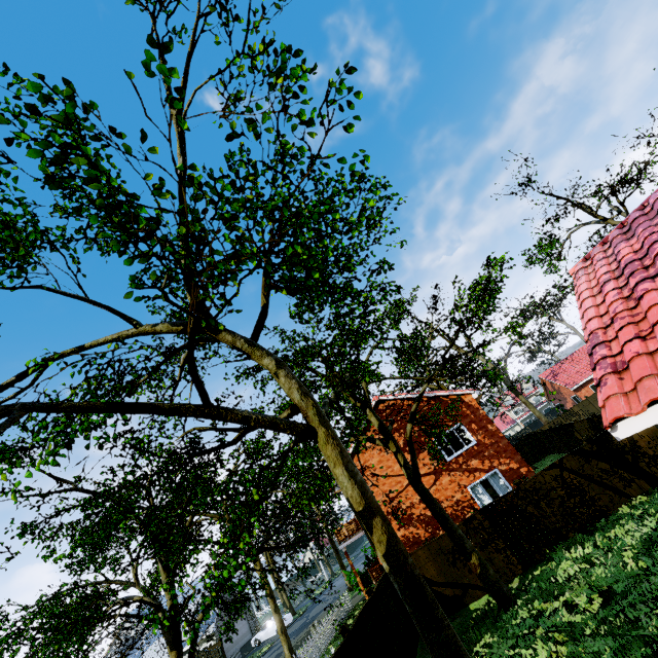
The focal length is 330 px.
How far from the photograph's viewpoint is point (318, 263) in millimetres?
4594

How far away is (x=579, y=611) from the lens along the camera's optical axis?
845 centimetres

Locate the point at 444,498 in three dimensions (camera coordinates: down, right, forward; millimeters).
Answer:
(9703, 6636, 18875)

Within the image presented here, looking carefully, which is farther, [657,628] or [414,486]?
[414,486]

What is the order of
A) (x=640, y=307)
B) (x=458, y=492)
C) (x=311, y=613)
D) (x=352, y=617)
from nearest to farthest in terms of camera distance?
(x=640, y=307)
(x=458, y=492)
(x=352, y=617)
(x=311, y=613)

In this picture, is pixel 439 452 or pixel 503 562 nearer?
pixel 503 562

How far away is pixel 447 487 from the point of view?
62.3 feet

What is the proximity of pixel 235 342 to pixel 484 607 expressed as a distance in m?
12.8

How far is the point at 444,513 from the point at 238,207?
12831mm

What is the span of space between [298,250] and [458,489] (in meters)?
19.2

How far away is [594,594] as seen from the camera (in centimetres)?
857

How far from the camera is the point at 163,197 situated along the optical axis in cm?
399

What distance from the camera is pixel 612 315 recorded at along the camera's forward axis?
22.0ft

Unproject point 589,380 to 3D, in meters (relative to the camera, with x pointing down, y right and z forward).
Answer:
(6.18, 31.02, 39.16)

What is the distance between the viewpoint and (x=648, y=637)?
253 inches

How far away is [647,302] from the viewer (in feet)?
19.6

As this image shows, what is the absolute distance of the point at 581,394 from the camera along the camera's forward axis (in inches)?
1534

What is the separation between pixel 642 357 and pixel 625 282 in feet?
8.41

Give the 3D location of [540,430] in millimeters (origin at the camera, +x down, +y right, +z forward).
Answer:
(9129, 19045, 29656)

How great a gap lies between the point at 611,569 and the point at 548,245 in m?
53.3

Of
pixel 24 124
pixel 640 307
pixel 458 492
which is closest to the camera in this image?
pixel 24 124

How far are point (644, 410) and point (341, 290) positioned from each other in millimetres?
6439

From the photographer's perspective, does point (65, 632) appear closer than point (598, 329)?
No
